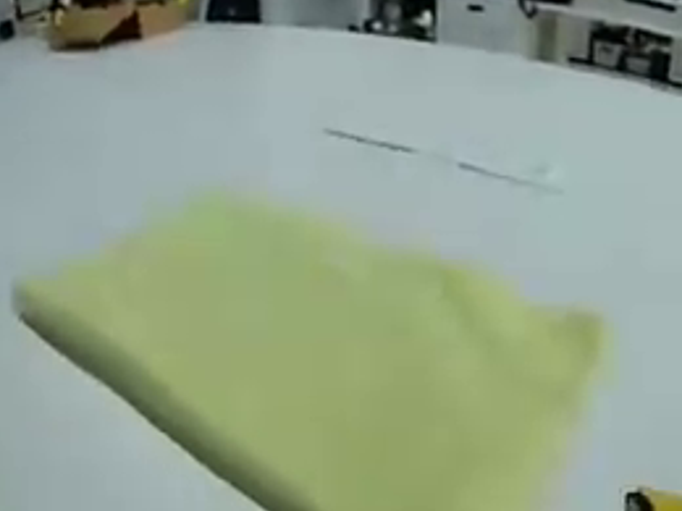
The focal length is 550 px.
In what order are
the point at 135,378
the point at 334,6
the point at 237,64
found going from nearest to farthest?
the point at 135,378 → the point at 237,64 → the point at 334,6

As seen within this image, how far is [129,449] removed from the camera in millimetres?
260

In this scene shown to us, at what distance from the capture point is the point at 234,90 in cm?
82.1

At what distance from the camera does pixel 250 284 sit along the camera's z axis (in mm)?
375

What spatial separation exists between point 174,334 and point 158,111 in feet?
1.68

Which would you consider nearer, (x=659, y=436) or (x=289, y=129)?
(x=659, y=436)

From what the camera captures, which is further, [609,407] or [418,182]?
[418,182]

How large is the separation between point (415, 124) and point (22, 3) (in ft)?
18.43

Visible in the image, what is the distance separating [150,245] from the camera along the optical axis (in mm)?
420

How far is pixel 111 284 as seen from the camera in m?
0.38

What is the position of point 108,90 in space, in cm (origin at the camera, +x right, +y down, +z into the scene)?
(-39.1, -27.9, 85.6)

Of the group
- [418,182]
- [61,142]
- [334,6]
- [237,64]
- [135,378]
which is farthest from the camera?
[334,6]

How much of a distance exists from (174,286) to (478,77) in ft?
2.30

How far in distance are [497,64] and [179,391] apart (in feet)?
2.94

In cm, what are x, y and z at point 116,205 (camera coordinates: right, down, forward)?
(-21.0, -4.6, 49.1)

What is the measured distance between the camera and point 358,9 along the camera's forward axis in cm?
289.1

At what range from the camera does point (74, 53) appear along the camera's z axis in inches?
46.91

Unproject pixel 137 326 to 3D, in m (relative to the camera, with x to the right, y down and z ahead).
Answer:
(-0.129, 0.047, 0.338)

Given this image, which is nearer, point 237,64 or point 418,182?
point 418,182

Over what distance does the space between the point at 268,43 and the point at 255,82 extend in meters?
0.33

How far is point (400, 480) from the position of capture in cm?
24.4

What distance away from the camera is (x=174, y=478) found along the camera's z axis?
0.25 metres

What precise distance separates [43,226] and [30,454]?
0.884 ft
